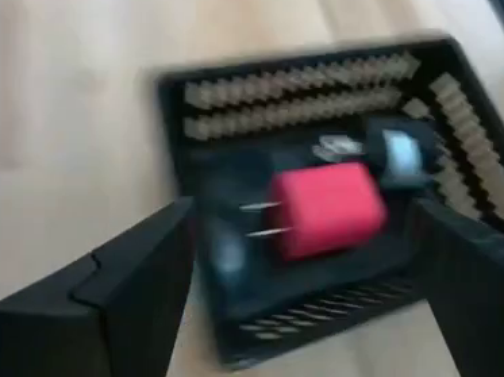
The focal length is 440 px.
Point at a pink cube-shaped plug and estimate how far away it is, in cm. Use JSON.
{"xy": [327, 208], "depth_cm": 18.8}
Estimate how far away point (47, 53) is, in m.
0.229
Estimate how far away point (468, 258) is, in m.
0.080
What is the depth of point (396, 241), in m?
0.219
